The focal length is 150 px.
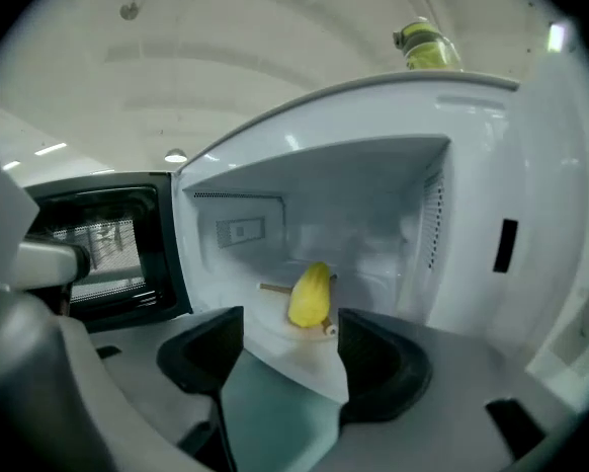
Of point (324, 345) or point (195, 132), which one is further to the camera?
point (195, 132)

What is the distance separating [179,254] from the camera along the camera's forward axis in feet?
0.68

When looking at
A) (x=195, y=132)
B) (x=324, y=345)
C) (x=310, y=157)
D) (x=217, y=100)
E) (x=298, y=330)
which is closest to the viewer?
(x=310, y=157)

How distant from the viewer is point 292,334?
178 millimetres

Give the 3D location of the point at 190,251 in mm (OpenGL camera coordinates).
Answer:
(-163, -25, -214)

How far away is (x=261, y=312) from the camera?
223 millimetres

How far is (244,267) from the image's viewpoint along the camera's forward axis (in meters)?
0.32

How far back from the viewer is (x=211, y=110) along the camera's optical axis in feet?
9.43

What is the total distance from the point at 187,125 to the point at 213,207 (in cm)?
496.0

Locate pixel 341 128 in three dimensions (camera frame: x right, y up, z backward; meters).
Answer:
(0.022, 0.051, -0.062)

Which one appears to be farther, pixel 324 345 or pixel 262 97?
pixel 262 97

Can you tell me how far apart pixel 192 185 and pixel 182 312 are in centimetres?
21.2

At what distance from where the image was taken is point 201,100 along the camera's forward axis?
2473mm

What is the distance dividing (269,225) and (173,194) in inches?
9.43

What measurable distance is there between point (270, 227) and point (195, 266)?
21.4cm

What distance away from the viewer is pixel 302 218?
0.41 meters

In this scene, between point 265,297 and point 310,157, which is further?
point 265,297

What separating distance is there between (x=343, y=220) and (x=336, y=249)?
75 mm

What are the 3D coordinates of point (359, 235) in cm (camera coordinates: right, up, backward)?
(15.1, 0.1, -34.1)

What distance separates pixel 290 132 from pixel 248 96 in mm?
4229

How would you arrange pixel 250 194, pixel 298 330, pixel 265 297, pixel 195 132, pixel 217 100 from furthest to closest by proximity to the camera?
1. pixel 195 132
2. pixel 217 100
3. pixel 250 194
4. pixel 265 297
5. pixel 298 330

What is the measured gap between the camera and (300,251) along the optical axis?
0.42 metres

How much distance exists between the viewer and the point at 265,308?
0.23 m
